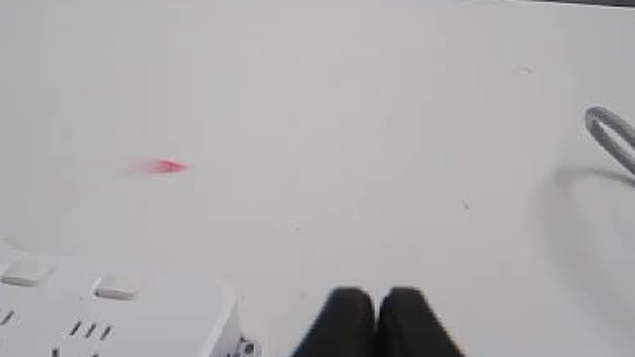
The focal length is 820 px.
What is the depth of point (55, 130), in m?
0.505
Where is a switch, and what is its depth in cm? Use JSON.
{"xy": [29, 273], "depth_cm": 35.1}
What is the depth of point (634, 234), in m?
0.428
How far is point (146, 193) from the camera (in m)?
0.452
